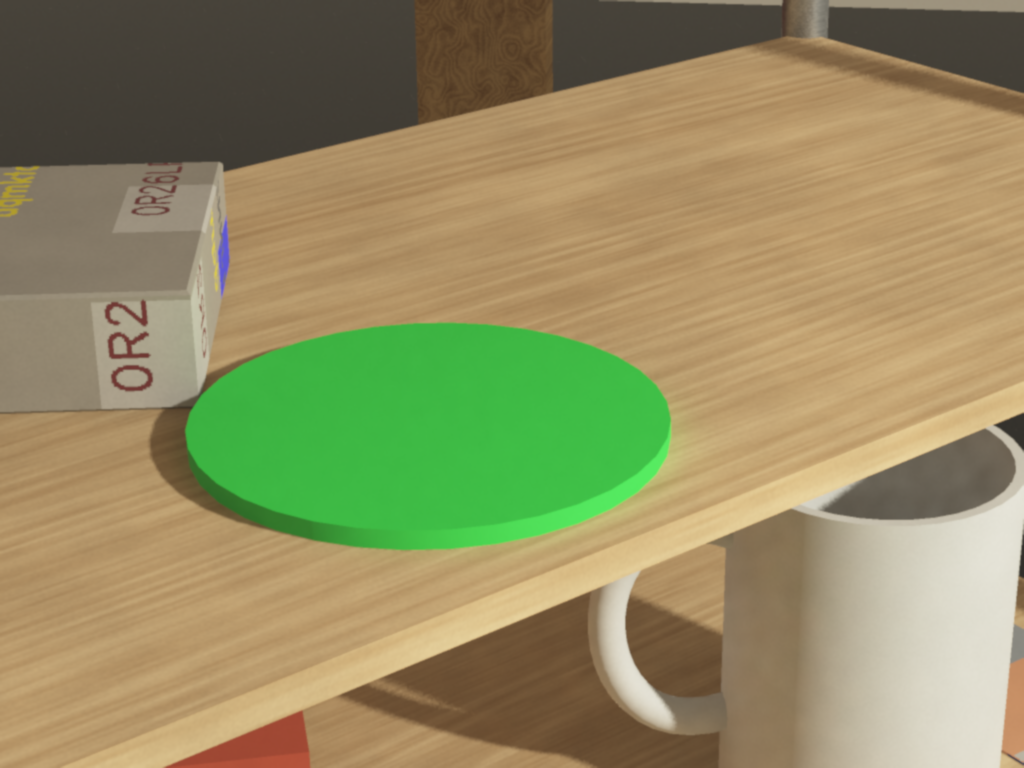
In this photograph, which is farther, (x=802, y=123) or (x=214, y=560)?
(x=802, y=123)

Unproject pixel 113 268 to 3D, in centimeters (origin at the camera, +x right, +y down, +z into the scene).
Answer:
(-8.2, -2.4, 44.2)

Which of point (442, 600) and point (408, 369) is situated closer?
point (442, 600)

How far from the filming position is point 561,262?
514 millimetres

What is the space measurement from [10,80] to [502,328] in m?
3.674

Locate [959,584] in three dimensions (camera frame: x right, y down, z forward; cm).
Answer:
(11.0, 4.9, 52.4)

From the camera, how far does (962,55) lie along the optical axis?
404.9 centimetres

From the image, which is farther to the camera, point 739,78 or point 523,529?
point 739,78

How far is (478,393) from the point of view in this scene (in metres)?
0.436

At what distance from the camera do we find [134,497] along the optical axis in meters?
0.405

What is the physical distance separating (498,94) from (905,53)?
121.9 cm

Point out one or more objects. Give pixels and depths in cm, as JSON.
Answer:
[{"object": "mug", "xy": [857, 622], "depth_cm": 52.6}]

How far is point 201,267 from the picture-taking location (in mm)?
452

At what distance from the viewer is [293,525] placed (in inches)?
15.33

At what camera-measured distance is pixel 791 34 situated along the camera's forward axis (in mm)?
696

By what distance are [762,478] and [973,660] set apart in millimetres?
155

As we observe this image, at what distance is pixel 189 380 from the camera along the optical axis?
0.437 m

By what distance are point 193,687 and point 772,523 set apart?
219mm
